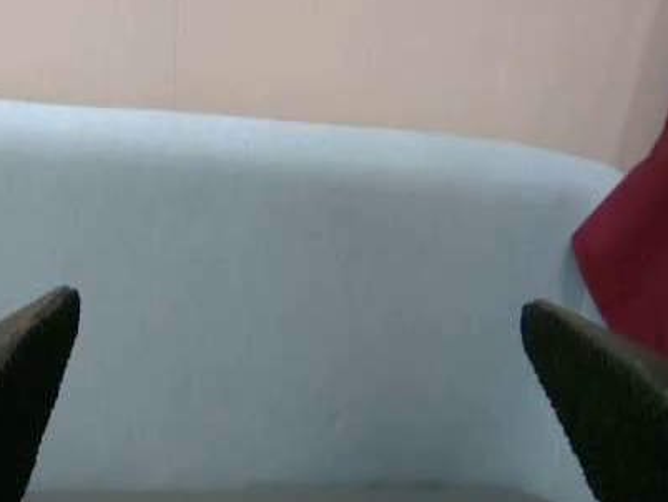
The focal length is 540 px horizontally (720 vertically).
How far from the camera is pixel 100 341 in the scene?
354mm

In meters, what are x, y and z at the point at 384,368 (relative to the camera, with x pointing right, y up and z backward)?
(0.036, -0.066, -0.408)

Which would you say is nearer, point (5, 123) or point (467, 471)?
point (5, 123)

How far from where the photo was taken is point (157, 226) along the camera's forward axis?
34.4 centimetres

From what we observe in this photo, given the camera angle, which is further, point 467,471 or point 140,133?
point 467,471

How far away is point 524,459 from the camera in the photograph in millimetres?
468

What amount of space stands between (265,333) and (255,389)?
1.45 inches

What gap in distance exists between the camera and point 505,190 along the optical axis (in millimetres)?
398

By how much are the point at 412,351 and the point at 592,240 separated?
14.5cm

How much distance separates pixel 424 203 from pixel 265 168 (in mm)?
111

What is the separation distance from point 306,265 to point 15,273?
195 millimetres

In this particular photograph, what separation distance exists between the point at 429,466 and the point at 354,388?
3.83 inches

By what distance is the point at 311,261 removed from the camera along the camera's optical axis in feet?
1.23

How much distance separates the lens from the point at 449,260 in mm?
398

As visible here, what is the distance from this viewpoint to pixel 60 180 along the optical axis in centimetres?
32.3

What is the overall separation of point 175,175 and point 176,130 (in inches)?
0.85

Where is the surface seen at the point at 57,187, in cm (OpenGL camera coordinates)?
(-17.6, 3.1, -32.4)

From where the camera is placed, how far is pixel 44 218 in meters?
0.33

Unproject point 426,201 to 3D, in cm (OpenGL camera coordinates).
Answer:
(6.1, 2.4, -38.4)

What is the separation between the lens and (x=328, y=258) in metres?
0.38
